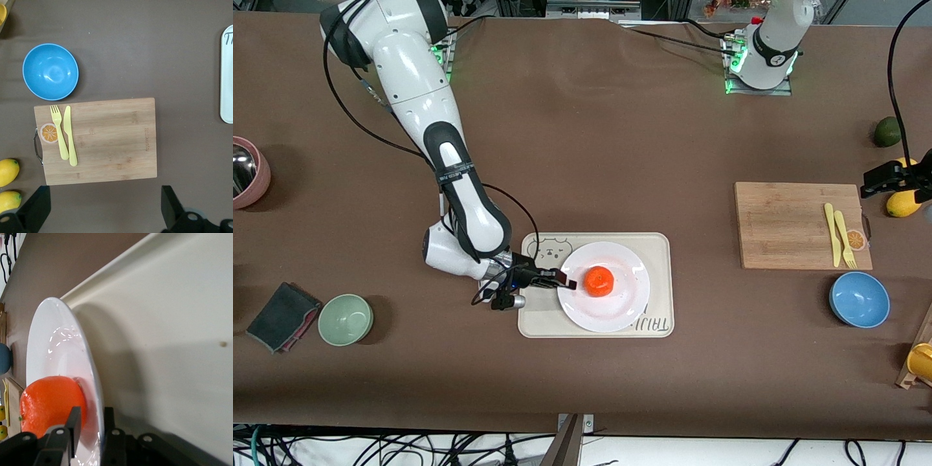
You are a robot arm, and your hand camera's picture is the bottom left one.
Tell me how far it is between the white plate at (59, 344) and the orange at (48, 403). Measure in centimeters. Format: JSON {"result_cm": 9.6}
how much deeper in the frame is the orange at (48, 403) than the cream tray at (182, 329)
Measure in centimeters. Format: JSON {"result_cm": 5.7}
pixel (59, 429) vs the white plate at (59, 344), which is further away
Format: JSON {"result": "white plate at (59, 344)"}
